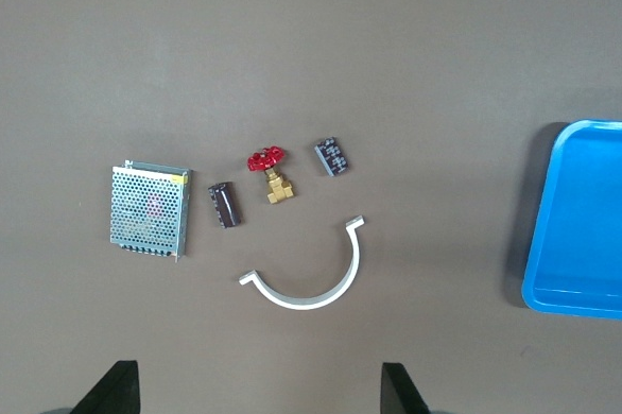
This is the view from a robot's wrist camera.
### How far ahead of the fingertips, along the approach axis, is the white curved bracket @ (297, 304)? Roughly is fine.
0.44 meters

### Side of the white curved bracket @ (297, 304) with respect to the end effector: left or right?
right

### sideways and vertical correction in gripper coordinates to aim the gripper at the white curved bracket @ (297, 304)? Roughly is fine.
right: 0.03 meters; down: 0.09 meters

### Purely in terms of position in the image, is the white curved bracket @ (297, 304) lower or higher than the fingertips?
higher

